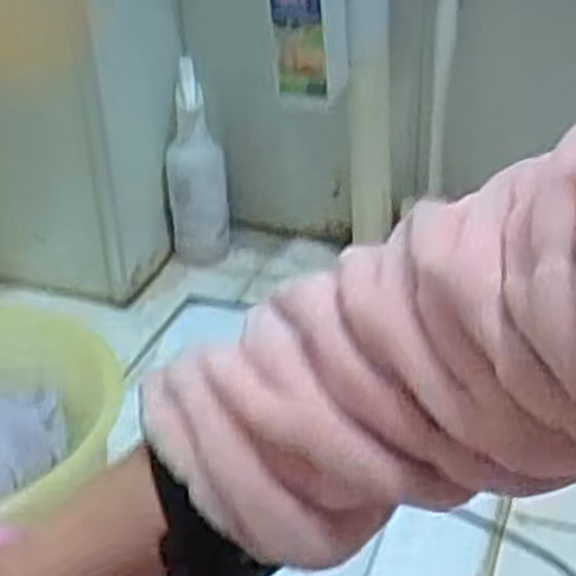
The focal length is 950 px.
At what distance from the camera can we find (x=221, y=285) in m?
1.15

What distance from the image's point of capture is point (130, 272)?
118.6 centimetres

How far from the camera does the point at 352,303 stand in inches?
14.07

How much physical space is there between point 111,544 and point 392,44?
0.74m

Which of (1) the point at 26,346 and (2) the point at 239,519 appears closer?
(2) the point at 239,519

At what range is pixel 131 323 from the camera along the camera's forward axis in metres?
1.07

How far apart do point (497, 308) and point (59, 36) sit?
2.347 ft

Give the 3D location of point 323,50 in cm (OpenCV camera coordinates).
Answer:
(3.7, -23.9, 95.7)

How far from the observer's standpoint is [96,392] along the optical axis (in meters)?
1.00

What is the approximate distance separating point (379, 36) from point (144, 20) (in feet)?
1.07

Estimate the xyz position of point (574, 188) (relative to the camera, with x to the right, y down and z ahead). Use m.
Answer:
(0.092, -0.032, 0.298)

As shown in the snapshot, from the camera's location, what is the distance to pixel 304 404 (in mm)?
343

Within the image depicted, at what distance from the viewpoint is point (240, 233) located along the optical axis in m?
1.22

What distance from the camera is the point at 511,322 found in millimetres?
309

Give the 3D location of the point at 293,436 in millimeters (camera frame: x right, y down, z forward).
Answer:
(2, 55, 348)

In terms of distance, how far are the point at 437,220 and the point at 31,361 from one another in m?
0.71

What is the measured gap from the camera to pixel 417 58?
3.363 feet

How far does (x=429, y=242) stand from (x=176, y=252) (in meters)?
0.87

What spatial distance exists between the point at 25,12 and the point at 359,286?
25.13 inches
